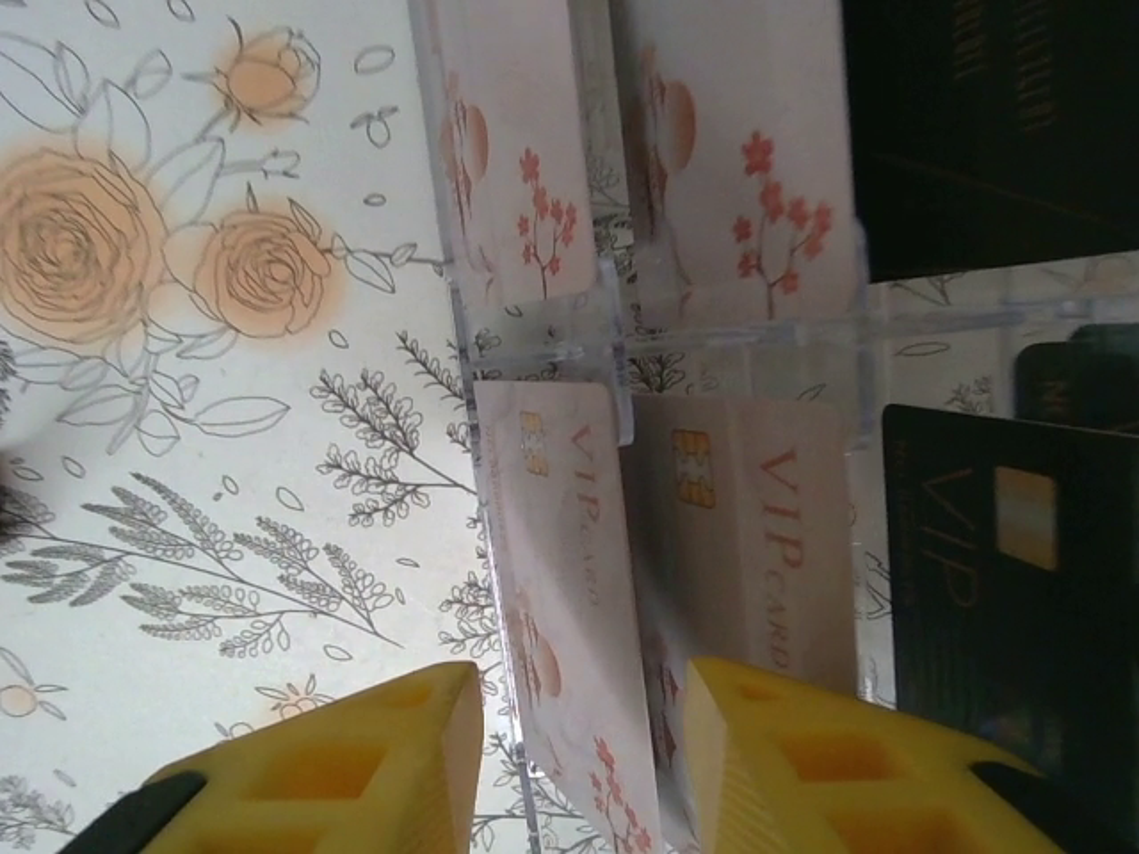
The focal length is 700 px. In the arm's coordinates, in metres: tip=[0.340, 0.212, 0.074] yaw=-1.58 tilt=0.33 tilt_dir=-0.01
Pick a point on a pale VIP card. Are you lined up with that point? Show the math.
Pale VIP card: at (570, 572)
Where the gripper would land: (581, 625)
Offset right in the image ≈ -0.002 m
Offset up in the image ≈ 0.008 m
Image right, in the arm's axes = (cos(yaw), sin(yaw)) = (cos(-1.58), sin(-1.58)) = (-0.009, -1.000)
Image up, in the arm's axes = (-sin(yaw), cos(yaw)) = (1.000, -0.009)
Move = offset right · image right + offset up · image up = -0.002 · (-0.009, -1.000) + 0.008 · (1.000, -0.009) = (0.008, 0.002) m
Goal = tip + move = (0.340, 0.212) + (0.008, 0.002) = (0.348, 0.214) m
Distance to move = √(0.008² + 0.002²) = 0.008 m
Lined up (within 0.02 m)? 0.008 < 0.02, so yes
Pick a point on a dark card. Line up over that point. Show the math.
Dark card: at (997, 588)
Where the gripper would land: (581, 625)
Offset right in the image ≈ 0.050 m
Offset up in the image ≈ 0.016 m
Image right, in the arm's axes = (cos(yaw), sin(yaw)) = (cos(-1.58), sin(-1.58)) = (-0.009, -1.000)
Image up, in the arm's axes = (-sin(yaw), cos(yaw)) = (1.000, -0.009)
Move = offset right · image right + offset up · image up = 0.050 · (-0.009, -1.000) + 0.016 · (1.000, -0.009) = (0.016, -0.050) m
Goal = tip + move = (0.340, 0.212) + (0.016, -0.050) = (0.356, 0.162) m
Distance to move = √(0.016² + (-0.050)²) = 0.052 m
Already lined up (within 0.02 m)? 0.052 ≥ 0.02, so no
